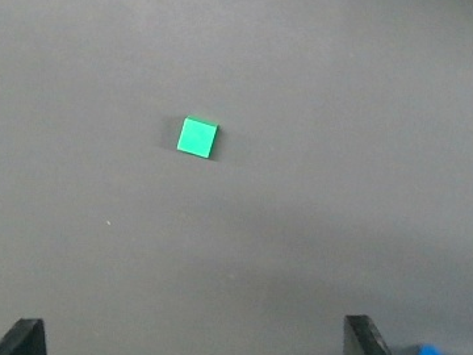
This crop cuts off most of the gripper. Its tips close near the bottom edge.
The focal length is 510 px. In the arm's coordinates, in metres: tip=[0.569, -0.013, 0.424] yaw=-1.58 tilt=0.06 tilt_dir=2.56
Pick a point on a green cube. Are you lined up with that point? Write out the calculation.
Green cube: pixel (196, 138)
Where the gripper would land: (232, 160)
Offset right in the picture ≈ -0.039 m
Offset up in the picture ≈ 0.028 m
Picture right, in the arm's axes = (cos(yaw), sin(yaw)) = (cos(-1.58), sin(-1.58)) = (-0.009, -1.000)
Picture up, in the arm's axes = (-sin(yaw), cos(yaw)) = (1.000, -0.009)
Move = offset right × picture right + offset up × picture up = -0.039 × (-0.009, -1.000) + 0.028 × (1.000, -0.009) = (0.028, 0.039) m
Goal = tip + move = (0.569, -0.013) + (0.028, 0.039) = (0.597, 0.026) m
Length of the move = √(0.028² + 0.039²) = 0.048 m
Lined up (within 0.02 m)? 0.048 ≥ 0.02, so no
